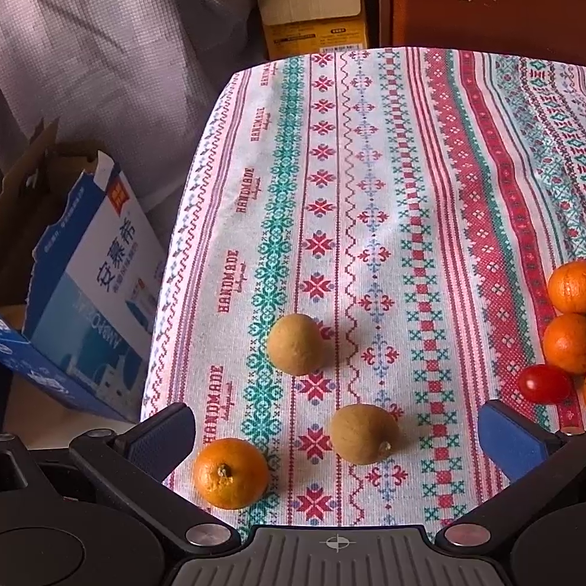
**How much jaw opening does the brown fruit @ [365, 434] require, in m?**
0.03

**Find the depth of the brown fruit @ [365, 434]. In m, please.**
0.17

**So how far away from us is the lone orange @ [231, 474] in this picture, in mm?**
163

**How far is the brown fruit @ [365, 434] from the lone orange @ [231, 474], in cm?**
6

